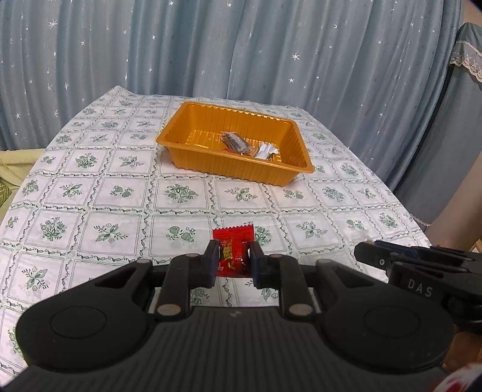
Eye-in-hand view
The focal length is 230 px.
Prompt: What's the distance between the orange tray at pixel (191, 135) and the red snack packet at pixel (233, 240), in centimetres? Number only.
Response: 39.6

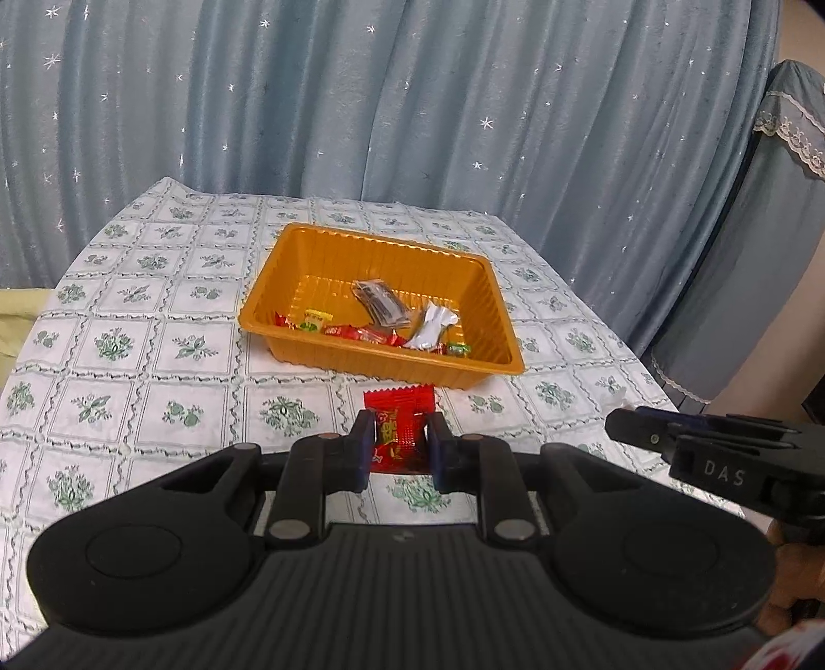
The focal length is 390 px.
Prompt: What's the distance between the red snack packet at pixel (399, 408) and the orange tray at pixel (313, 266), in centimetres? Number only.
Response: 36.9

